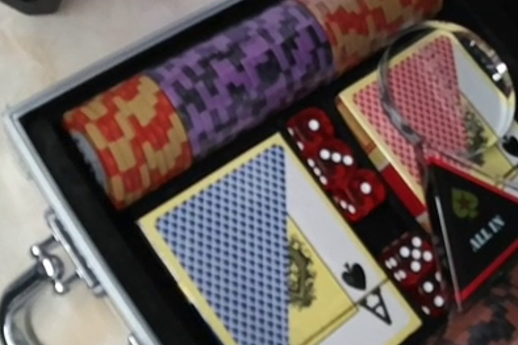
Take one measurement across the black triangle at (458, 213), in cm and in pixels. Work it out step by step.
Actual size ≈ 4.4 cm
Opposite edges: (427, 182), (505, 261)
Size in the image = √((505 - 427)² + (261 - 182)²) = 111 px
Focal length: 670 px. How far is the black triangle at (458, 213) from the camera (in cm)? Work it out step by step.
Distance from the camera = focal length · actual size / size in the image = 670 · 4.4 / 111 = 26.6 cm
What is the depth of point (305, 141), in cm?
26.5
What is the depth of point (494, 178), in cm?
26.6
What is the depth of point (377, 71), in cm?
28.0
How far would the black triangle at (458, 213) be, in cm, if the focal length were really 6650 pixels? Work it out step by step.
Distance from the camera = focal length · actual size / size in the image = 6650 · 4.4 / 111 = 263.6 cm
